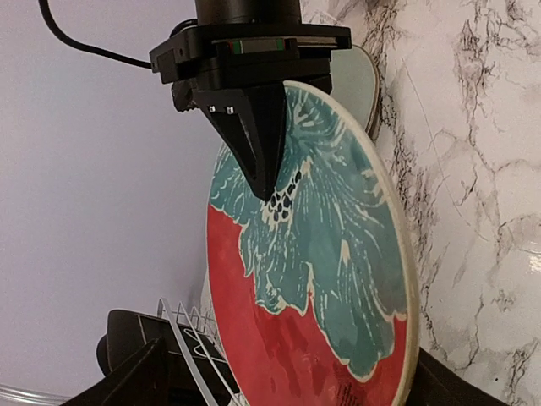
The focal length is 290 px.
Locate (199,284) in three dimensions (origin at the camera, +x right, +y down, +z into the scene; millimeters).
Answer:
(-184, 182, 651)

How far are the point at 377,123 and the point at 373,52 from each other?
105 mm

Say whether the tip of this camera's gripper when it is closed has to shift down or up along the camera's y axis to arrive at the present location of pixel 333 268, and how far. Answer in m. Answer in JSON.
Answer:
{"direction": "up", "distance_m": 0.027}

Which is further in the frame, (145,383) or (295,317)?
(295,317)

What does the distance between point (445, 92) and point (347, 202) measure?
0.200 m

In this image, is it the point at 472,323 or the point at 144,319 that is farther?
the point at 144,319

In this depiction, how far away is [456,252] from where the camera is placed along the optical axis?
18.7 cm

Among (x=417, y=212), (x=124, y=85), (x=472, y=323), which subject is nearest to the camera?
(x=472, y=323)

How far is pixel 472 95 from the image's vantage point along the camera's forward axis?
0.189 m

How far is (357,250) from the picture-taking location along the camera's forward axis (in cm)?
9.8

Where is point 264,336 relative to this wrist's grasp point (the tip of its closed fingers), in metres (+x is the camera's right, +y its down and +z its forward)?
(-0.010, 0.040, 0.101)

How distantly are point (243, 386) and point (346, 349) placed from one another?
0.416ft

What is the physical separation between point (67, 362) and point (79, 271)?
25.9 centimetres

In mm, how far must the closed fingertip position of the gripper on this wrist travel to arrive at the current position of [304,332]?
65

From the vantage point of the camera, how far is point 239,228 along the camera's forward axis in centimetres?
21.8

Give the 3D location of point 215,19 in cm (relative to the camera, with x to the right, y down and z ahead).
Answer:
(-2.9, -8.9, 11.2)

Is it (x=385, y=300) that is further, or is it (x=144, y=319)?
(x=144, y=319)

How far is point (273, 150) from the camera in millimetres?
144

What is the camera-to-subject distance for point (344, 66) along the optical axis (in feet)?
1.068

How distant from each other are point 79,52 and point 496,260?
0.721 m

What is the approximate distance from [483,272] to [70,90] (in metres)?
0.692

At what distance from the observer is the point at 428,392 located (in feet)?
0.206

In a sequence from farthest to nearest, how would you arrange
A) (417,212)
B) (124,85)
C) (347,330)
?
(124,85) → (417,212) → (347,330)

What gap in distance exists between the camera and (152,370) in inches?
3.11

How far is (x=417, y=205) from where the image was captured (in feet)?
0.743

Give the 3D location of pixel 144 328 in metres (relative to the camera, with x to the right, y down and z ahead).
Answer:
(-0.197, 0.179, 0.369)

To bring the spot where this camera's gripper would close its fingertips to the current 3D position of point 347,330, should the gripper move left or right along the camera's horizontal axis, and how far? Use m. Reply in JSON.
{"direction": "right", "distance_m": 0.030}
